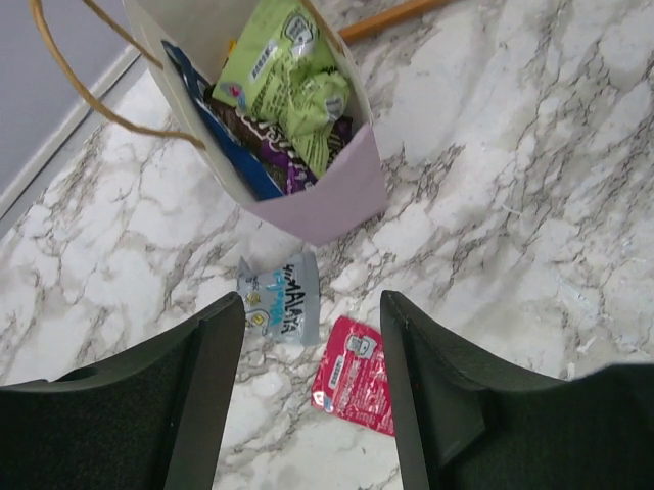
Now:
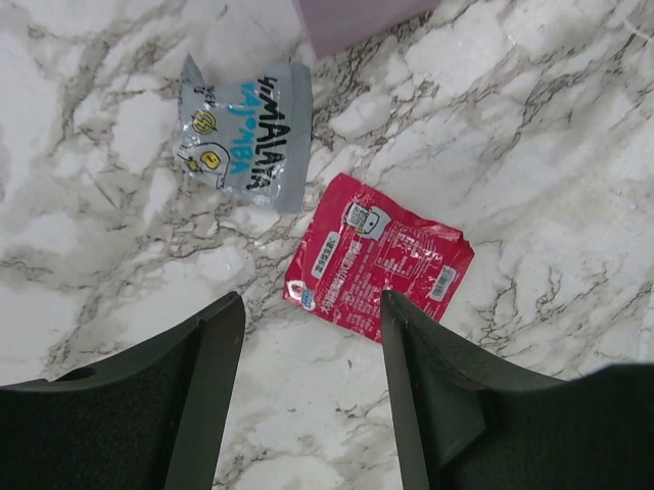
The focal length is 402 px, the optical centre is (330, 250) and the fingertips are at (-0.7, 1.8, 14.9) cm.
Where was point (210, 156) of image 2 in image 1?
[257, 317]
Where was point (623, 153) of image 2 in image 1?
[523, 284]
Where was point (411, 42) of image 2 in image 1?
[374, 231]
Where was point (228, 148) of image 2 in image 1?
[268, 311]
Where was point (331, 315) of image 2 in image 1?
[345, 415]
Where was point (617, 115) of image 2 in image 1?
[513, 261]
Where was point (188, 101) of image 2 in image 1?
[243, 288]
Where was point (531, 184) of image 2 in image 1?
[467, 310]
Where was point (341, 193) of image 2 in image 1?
[343, 329]
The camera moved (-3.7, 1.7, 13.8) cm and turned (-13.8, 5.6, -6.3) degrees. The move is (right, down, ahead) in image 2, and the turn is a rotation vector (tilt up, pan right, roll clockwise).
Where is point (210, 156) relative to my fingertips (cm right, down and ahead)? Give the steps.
In image 1: (257, 317)
Lens distortion: small
Corrected for the turn = (257, 317) rotated by (13.8, -5.6, 6.3) degrees = (215, 209)
Disparity in y = 209 - 156 = 53 px
Pixels from centre = 209 - 250 = -41 px
Depth = (focal length · move down - pixels from centre · move ahead) / disparity = (402 · 1.7 - (-41) · 13.8) / 53 = (683.4 - (-565.8)) / 53 = 1249.2 / 53 = 23.6 cm
Right of the camera = (x - centre x) · depth / focal length = (210 - 330) · 23.6 / 402 = -7.0 cm
Down from the camera = (y - centre y) · depth / focal length = (156 - 250) · 23.6 / 402 = -5.5 cm
From the fingertips = (right, down, depth) - fingertips = (-7.0, -5.5, 23.6) - (-0.7, 1.8, 14.9) = (-6.3, -7.3, 8.7) cm
Between the fingers? no
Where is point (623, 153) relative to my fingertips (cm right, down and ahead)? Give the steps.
In image 1: (523, 284)
Lens distortion: small
Corrected for the turn = (523, 284) rotated by (13.8, -5.6, 6.3) degrees = (478, 206)
Disparity in x = 478 - 623 = -145 px
Pixels from centre = 478 - 330 = 148 px
Depth = (focal length · move right - pixels from centre · move ahead) / disparity = (402 · (-3.7) - 148 · 13.8) / (-145) = (-1487.4 - 2042.4) / (-145) = -3529.8 / (-145) = 24.3 cm
Right of the camera ≈ 18.0 cm
Down from the camera ≈ -5.9 cm
From the fingertips = (right, down, depth) - fingertips = (18.0, -5.9, 24.3) - (-0.7, 1.8, 14.9) = (18.7, -7.7, 9.4) cm
Between the fingers? no
